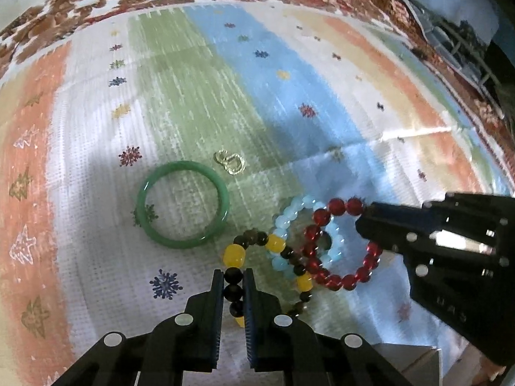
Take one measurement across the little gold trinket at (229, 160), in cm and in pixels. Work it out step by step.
True span ≈ 2.7 cm
Edge pixels: (219, 150), (242, 171)
Span in the image = √((242 − 219)² + (171 − 150)²) = 31 px
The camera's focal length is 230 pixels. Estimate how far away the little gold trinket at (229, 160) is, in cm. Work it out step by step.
Distance from the camera = focal length × true span ÷ span in the image = 230 × 2.7 ÷ 31 = 20.0 cm
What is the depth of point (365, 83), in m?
0.265
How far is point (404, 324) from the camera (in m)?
0.162
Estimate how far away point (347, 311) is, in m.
0.167
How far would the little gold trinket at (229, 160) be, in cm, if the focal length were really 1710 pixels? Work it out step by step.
Distance from the camera = focal length × true span ÷ span in the image = 1710 × 2.7 ÷ 31 = 148.9 cm
